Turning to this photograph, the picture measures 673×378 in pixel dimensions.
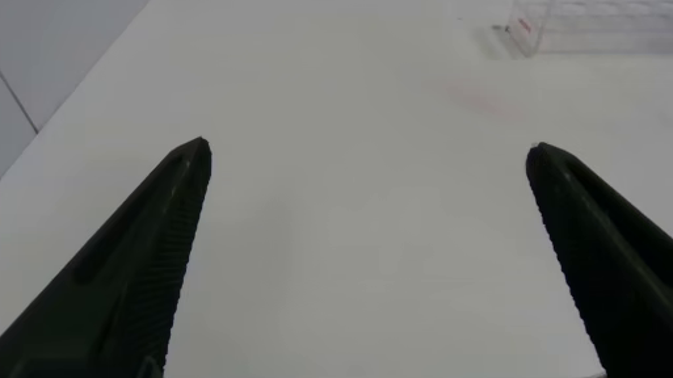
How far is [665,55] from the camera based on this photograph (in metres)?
0.450

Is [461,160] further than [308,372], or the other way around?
[461,160]

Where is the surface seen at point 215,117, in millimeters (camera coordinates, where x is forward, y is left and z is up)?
(382, 110, 65)

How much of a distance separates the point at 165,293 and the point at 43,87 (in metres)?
0.387

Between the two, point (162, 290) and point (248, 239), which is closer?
point (162, 290)

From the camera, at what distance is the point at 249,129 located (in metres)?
0.369

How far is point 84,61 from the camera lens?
43.2 centimetres

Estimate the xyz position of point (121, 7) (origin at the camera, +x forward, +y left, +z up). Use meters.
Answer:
(0.498, 0.262, 0.221)

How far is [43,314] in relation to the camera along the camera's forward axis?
66 mm

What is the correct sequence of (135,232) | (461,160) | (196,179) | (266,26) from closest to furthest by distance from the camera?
1. (135,232)
2. (196,179)
3. (461,160)
4. (266,26)

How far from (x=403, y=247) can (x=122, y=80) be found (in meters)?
0.336

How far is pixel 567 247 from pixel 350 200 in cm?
21.7

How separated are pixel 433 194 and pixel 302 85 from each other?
7.10 inches

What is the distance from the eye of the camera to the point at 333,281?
0.265 metres

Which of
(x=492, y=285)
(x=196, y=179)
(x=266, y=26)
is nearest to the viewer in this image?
(x=196, y=179)

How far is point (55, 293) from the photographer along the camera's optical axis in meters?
0.070

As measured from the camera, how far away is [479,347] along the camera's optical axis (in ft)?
0.774

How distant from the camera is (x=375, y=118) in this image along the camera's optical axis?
0.379 metres

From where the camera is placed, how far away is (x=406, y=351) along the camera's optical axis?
0.235m

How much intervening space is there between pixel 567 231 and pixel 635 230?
0.051 ft

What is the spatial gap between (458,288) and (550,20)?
0.352 m

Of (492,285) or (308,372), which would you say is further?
(492,285)

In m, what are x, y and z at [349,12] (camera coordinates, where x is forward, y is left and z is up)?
(0.530, -0.017, 0.225)
